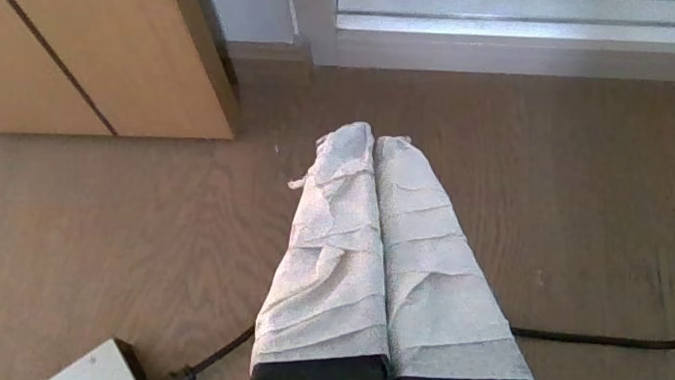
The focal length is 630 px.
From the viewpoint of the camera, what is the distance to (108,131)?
790mm

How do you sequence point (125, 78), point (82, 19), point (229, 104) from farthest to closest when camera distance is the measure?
point (229, 104)
point (125, 78)
point (82, 19)

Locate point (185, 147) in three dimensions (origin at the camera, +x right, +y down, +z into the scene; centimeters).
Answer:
(-20.0, -5.6, 81.7)

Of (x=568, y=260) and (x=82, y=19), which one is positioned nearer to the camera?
(x=82, y=19)

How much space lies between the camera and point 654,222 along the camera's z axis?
756 millimetres

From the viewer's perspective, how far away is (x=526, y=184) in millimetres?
783

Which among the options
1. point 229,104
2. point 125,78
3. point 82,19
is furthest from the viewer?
point 229,104

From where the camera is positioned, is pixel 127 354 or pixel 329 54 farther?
pixel 329 54

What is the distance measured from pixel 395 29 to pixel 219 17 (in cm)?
22.3

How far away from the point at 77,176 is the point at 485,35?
21.89 inches

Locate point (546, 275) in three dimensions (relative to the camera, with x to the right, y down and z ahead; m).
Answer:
(0.241, 0.098, 0.735)

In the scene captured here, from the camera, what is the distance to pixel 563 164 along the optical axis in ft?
2.60

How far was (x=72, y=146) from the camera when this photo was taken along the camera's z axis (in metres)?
0.82

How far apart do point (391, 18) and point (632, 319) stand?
45.7 centimetres

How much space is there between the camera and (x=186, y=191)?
792 mm

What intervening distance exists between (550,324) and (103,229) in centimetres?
54.4

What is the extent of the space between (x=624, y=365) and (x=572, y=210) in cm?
18.4

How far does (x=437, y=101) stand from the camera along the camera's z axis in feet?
2.74

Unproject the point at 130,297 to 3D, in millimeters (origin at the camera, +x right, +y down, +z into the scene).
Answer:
(-246, 128, 739)

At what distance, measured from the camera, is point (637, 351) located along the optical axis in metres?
0.70

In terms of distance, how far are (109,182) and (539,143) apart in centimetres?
55.4

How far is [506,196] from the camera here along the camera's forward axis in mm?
776

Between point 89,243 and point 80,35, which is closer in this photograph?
point 80,35
